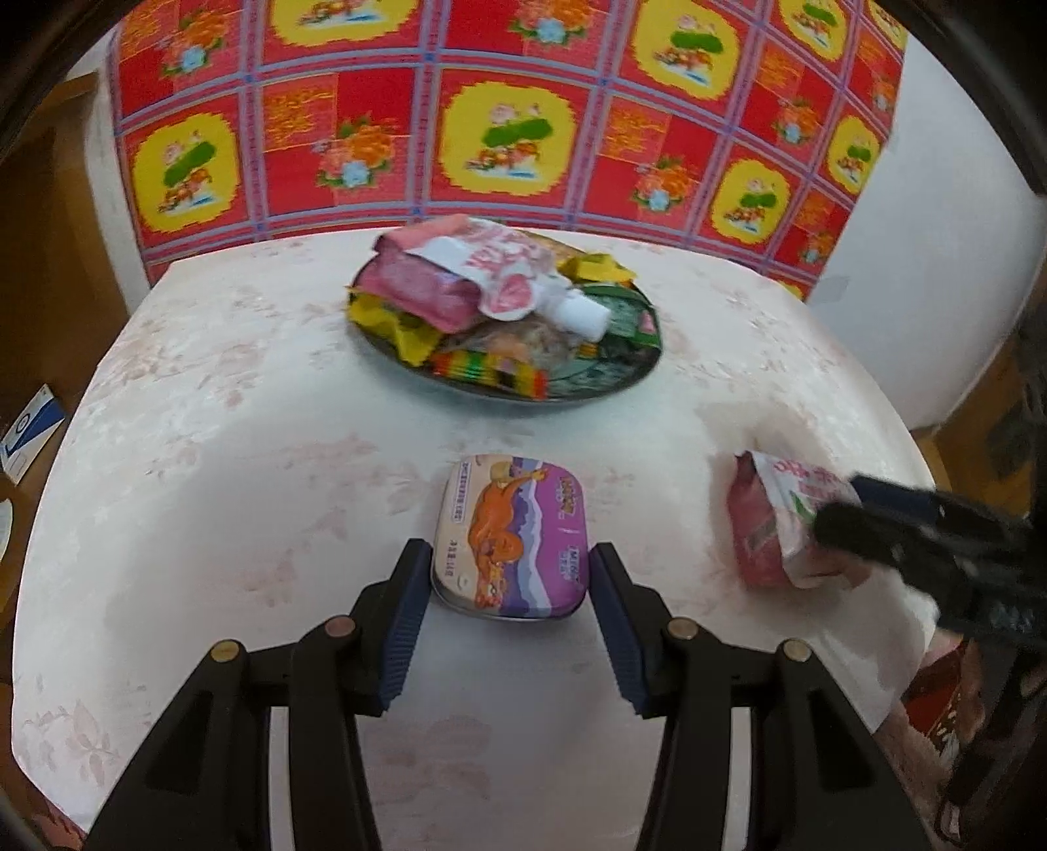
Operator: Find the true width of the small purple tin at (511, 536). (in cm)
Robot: 4.8 cm
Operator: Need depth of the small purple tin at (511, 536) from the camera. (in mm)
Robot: 120 mm
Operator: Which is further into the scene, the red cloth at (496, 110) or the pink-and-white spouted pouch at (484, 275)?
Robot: the red cloth
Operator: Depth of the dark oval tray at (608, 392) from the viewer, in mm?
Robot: 169 mm
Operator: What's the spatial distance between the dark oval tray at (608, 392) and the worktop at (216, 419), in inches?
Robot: 7.1 in
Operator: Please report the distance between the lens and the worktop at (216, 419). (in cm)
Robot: 15.1 cm
